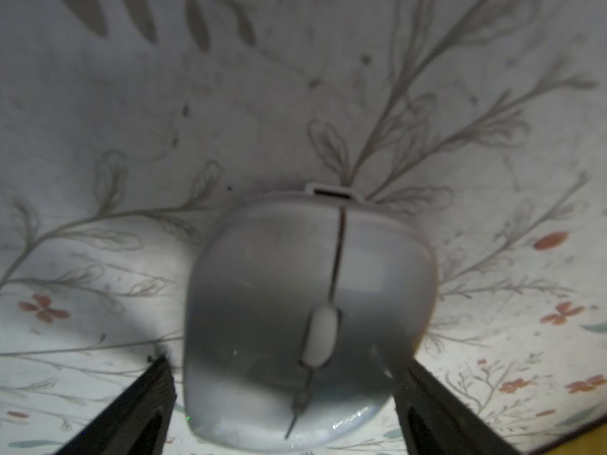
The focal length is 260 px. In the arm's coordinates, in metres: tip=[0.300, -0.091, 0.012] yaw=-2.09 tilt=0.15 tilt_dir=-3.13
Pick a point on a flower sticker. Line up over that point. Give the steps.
Flower sticker: at (45, 313)
Spot straight below the gripper: (280, 365)
Error right in the image ≈ -0.071 m
Error up in the image ≈ 0.033 m
Image right, in the arm's axes = (cos(yaw), sin(yaw)) = (cos(-2.09), sin(-2.09)) = (-0.496, -0.868)
Image up, in the arm's axes = (-sin(yaw), cos(yaw)) = (0.868, -0.496)
Move = error right × image right + error up × image up = -0.071 × (-0.496, -0.868) + 0.033 × (0.868, -0.496) = (0.064, 0.045) m
New position = tip + move = (0.300, -0.091) + (0.064, 0.045) = (0.364, -0.046) m
Distance to move = √(0.064² + 0.045²) = 0.078 m
Lined up before the move (within 0.02 m)? 0.078 ≥ 0.02, so no
